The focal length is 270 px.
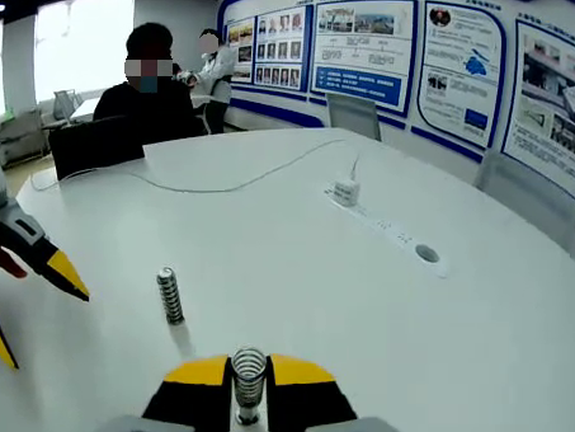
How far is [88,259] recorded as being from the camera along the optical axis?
25.0cm

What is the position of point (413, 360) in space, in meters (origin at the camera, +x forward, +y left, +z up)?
(0.201, -0.120, -0.128)

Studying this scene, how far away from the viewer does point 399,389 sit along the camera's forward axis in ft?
0.571

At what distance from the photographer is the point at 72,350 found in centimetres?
15.1

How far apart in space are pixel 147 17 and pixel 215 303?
4806 mm

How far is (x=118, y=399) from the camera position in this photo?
13.1cm

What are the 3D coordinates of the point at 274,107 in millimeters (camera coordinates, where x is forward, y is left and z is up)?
(3263, 132, 1404)

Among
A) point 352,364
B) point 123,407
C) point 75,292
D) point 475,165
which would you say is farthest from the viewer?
point 475,165

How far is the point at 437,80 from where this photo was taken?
1.612 meters

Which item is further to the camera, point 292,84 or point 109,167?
point 292,84

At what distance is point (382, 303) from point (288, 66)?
10.433 ft

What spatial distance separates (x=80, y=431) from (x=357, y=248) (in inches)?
14.06

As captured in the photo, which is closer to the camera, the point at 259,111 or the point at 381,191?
the point at 381,191

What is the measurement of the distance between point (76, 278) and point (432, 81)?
2.255 meters

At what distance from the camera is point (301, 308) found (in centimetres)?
24.6

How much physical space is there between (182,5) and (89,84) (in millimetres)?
2041

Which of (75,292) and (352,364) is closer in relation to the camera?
(75,292)

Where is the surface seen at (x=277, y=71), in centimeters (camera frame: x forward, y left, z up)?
(302.0, 7.5, 181.1)

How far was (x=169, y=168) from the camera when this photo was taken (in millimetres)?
518

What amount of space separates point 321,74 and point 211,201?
260.7 cm

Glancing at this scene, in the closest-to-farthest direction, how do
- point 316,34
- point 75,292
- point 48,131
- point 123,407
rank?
point 123,407 < point 75,292 < point 316,34 < point 48,131

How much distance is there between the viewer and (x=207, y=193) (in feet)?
1.409

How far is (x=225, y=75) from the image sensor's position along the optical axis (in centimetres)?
226.3
